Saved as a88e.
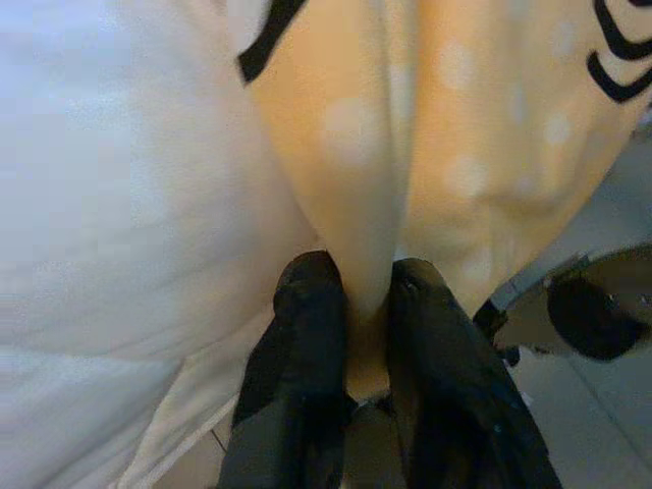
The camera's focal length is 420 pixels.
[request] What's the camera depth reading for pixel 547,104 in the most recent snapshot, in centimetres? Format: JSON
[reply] {"answer_cm": 12.4}
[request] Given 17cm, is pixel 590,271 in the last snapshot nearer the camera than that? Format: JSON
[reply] {"answer": false}
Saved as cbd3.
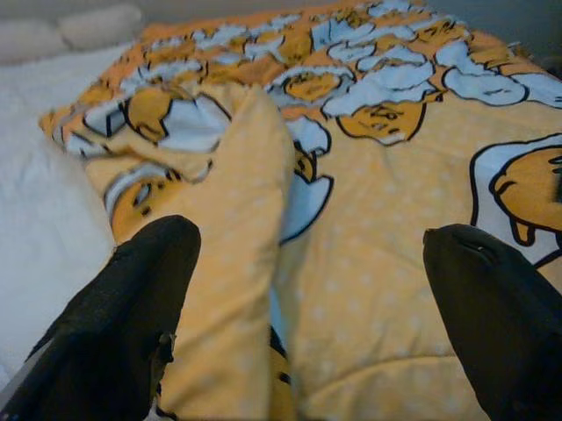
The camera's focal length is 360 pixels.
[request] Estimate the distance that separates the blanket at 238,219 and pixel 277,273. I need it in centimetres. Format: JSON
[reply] {"answer_cm": 6.1}
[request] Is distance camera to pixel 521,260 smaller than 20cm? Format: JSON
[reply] {"answer": true}
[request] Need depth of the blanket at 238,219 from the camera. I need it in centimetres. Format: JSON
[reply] {"answer_cm": 32.6}
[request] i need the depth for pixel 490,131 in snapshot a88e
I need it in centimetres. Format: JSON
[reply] {"answer_cm": 10.5}
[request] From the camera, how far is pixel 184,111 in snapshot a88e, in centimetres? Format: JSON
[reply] {"answer_cm": 9.5}
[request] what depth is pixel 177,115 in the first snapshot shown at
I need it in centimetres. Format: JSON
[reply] {"answer_cm": 9.5}
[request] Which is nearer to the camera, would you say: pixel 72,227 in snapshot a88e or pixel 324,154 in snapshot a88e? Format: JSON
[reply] {"answer": "pixel 324,154 in snapshot a88e"}
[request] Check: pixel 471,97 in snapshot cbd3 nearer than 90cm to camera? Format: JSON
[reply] {"answer": true}
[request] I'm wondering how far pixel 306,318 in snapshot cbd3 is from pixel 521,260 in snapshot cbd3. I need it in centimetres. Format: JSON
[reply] {"answer_cm": 23.6}
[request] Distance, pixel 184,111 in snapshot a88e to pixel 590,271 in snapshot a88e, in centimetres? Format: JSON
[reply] {"answer_cm": 39.1}
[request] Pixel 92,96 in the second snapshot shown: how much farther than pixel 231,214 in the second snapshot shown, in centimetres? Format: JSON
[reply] {"answer_cm": 44.8}
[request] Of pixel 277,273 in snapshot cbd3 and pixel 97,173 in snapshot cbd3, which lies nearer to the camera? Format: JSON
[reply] {"answer": "pixel 277,273 in snapshot cbd3"}
